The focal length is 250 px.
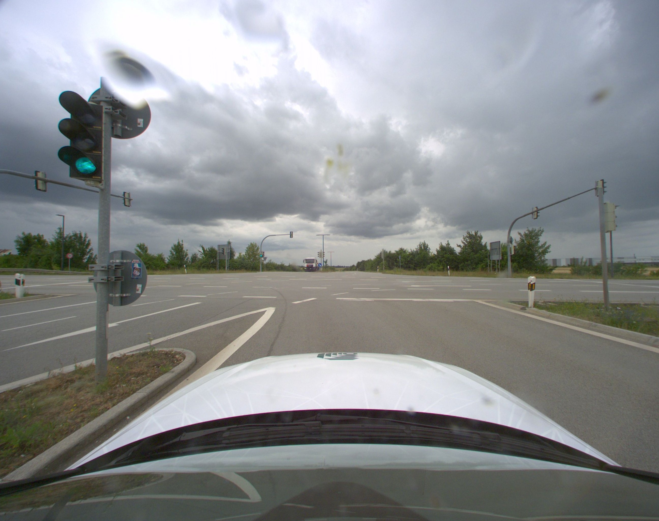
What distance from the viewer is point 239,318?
6585mm

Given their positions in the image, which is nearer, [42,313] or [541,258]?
[42,313]

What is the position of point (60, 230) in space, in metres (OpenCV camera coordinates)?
(-38.09, -3.90, 34.34)

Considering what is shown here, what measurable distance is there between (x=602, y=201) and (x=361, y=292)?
9.07 m

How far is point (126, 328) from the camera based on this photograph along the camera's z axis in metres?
5.78

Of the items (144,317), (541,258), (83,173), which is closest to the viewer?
(83,173)

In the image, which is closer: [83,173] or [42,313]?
[83,173]

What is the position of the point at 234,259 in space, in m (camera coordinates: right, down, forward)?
(-17.84, 0.05, 43.98)

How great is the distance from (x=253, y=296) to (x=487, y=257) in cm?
3415

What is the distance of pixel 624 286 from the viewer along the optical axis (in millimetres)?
15509

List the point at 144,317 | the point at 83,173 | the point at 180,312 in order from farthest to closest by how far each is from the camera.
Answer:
the point at 180,312
the point at 144,317
the point at 83,173

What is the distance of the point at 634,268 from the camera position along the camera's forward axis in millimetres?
28519

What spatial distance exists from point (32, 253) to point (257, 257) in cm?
3055

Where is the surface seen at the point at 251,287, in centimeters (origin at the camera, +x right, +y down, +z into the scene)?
(-489, 163, 1456)

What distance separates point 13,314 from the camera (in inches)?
298

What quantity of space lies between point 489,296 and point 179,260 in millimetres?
42808

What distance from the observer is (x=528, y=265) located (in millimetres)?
31412

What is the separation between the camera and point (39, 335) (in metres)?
5.40

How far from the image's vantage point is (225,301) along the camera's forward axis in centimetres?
923

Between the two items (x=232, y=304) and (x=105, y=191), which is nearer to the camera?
(x=105, y=191)

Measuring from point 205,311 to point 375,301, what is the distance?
230 inches

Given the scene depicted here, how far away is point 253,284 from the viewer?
1635 cm

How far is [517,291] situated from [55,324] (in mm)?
17564
